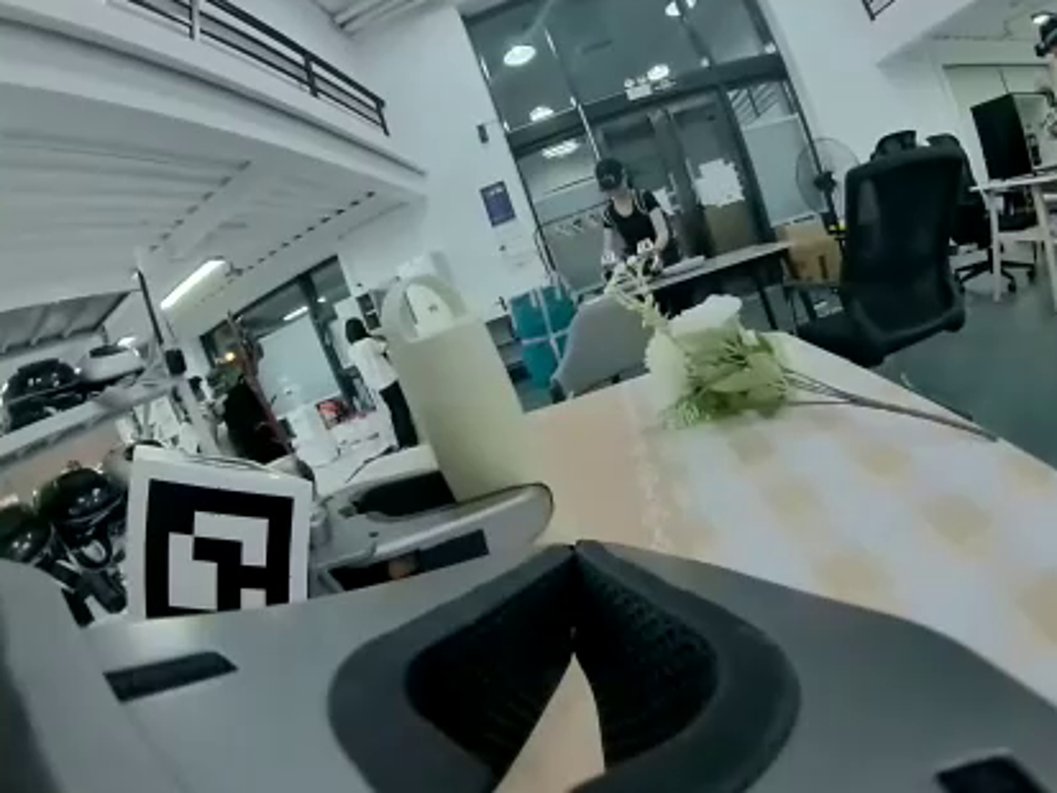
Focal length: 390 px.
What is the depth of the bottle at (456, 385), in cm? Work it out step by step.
Real size ≈ 5.7 cm
Edge pixels: (409, 403), (503, 369)
Size in the image = √((503 − 409)² + (403 − 369)²) = 100 px
Depth = focal length × real size ÷ size in the image = 390 × 5.7 ÷ 100 = 22.2 cm
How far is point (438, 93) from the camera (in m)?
3.875
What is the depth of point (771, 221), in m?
4.249
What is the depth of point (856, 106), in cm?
350.6
